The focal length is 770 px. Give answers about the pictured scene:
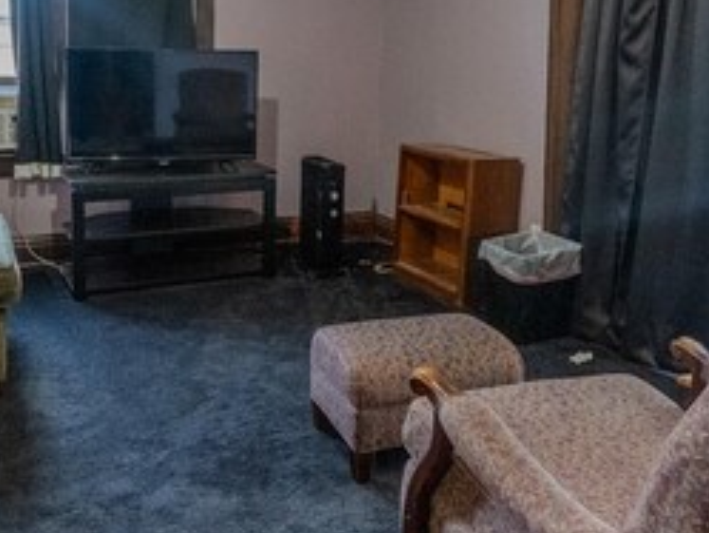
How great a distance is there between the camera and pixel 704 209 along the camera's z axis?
9.93 ft

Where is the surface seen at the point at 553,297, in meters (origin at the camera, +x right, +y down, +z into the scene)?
(0.84, 0.11, 3.50)

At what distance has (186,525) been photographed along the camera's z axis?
2128mm

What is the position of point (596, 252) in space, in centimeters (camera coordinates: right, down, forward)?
(102, -8, 351)

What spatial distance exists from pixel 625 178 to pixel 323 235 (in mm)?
1638

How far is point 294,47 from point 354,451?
3010 millimetres

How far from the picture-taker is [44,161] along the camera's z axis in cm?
400

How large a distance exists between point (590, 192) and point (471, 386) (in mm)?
1441

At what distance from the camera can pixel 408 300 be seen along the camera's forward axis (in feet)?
13.2

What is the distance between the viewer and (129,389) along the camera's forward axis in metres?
2.86

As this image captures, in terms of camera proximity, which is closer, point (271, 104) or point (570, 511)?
point (570, 511)

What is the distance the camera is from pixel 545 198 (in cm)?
373

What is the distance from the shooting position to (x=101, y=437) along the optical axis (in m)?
2.51

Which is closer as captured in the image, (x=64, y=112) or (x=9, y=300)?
(x=9, y=300)

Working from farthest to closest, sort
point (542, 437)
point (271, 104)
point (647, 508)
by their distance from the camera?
point (271, 104) → point (542, 437) → point (647, 508)

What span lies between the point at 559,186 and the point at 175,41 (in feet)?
7.32

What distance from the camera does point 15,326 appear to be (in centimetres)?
336

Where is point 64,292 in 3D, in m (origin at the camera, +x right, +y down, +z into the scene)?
(-1.48, 0.12, 3.82)

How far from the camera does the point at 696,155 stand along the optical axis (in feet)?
9.89

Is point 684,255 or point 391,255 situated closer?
point 684,255

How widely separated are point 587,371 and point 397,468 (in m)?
1.12

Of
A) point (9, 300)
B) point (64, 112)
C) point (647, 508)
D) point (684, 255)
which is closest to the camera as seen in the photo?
point (647, 508)

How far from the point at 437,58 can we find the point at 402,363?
2600 mm
